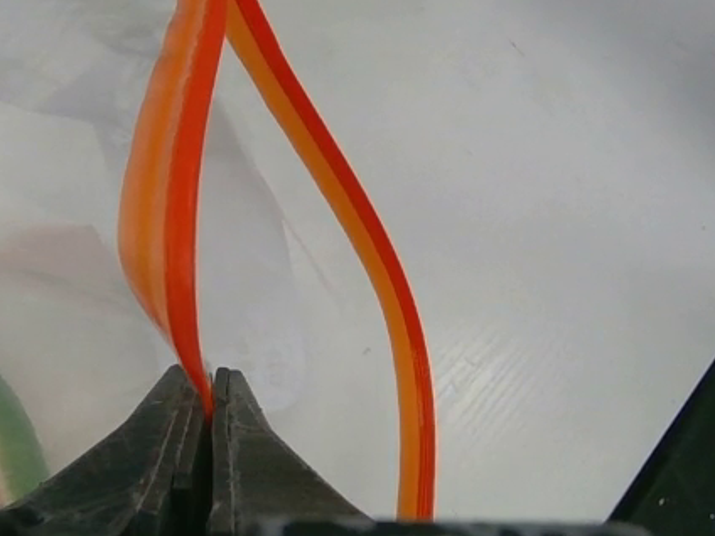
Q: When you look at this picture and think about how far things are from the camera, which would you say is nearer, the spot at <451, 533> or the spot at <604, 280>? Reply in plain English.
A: Pretty sure it's the spot at <451, 533>.
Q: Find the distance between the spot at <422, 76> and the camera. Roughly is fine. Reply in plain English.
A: Approximately 18 inches.
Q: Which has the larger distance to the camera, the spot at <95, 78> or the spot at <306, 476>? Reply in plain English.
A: I'd go with the spot at <95, 78>.
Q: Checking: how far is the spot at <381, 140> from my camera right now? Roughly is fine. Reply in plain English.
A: About 17 inches.
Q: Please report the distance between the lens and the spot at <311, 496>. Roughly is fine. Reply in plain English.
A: Around 3 inches.
